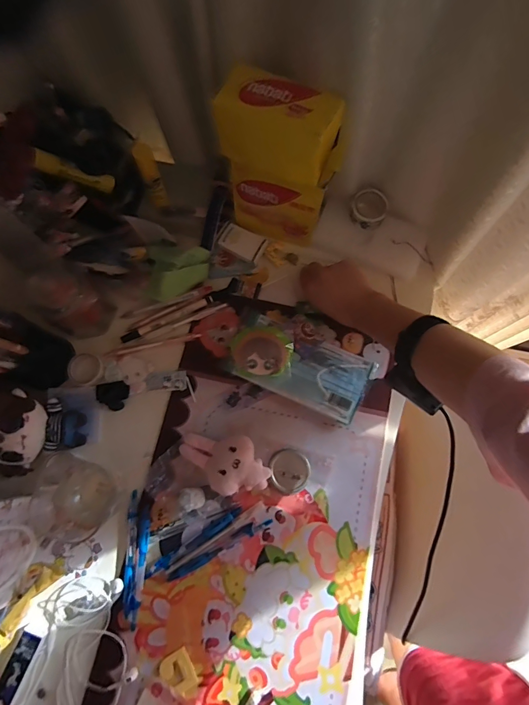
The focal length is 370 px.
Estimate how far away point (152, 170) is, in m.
0.493
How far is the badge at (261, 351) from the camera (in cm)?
52.0
